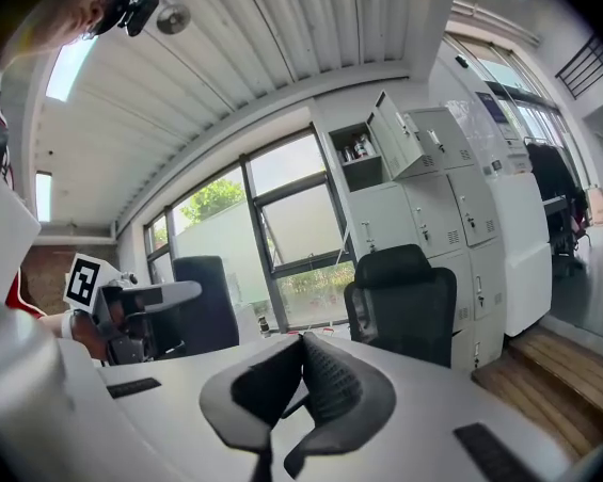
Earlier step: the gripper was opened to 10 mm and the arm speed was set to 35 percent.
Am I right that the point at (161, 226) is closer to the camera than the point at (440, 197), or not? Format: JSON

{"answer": false}

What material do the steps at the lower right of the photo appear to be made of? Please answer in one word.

Wood

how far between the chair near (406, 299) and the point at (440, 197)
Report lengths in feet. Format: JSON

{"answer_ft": 1.9}

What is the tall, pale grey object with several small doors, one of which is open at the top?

A set of lockers

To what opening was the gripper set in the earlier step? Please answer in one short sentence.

The gripper was opened to 10 mm.

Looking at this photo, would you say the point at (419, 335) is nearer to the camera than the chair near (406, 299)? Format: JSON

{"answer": true}

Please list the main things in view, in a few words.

Lockers, chairs, windows, a table, gripper jaws, steps

